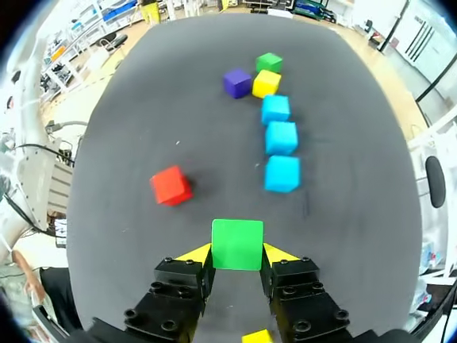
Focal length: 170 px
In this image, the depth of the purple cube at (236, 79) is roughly 196 mm.
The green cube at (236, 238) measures 29 mm across.
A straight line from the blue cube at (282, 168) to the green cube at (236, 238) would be 95 mm long.
